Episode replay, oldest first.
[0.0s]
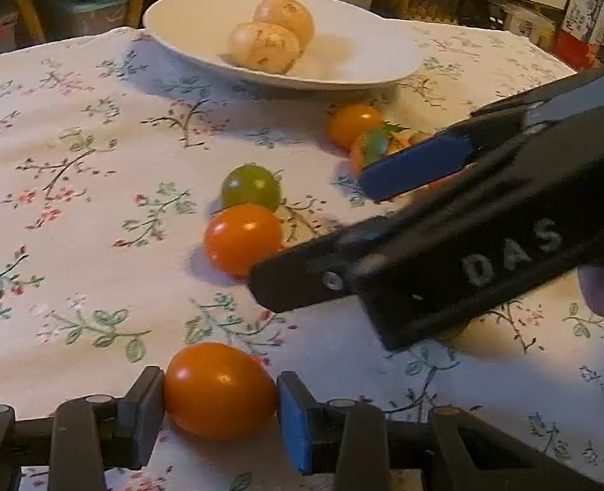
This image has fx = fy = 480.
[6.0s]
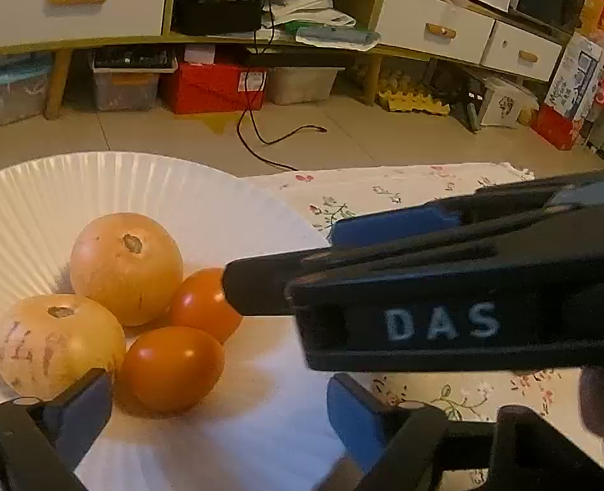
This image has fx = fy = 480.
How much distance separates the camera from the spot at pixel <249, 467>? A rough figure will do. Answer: 6 inches.
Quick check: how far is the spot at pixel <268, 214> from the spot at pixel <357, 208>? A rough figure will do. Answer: 4 inches.
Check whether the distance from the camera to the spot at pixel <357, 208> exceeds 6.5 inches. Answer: Yes.
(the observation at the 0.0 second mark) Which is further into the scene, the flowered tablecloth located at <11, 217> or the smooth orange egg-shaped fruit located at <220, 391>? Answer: The flowered tablecloth.
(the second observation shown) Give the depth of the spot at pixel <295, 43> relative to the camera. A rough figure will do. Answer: 41 inches.
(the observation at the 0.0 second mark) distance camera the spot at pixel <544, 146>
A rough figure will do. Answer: 4 inches.
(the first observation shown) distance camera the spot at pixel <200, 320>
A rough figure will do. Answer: 7 inches.
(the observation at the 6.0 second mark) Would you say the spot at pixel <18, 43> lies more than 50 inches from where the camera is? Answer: No.
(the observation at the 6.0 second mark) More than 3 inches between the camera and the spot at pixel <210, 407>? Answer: Yes.
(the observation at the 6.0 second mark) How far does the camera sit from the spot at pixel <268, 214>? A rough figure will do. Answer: 10 inches.
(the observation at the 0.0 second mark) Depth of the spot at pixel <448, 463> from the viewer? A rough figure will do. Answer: 3 inches.
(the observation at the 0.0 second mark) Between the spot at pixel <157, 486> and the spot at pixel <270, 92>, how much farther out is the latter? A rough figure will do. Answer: 7 inches.
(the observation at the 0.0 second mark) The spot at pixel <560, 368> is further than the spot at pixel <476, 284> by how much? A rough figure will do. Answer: 5 inches.
